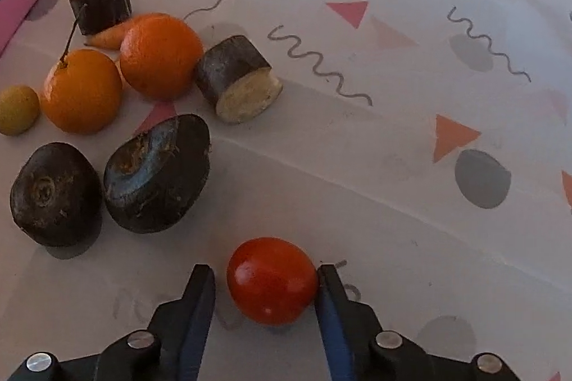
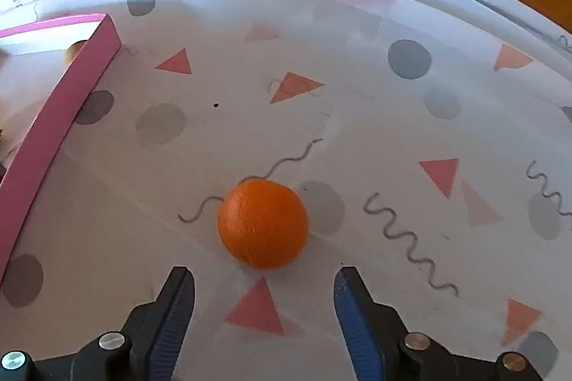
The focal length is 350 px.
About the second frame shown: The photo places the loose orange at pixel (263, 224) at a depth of 137mm.
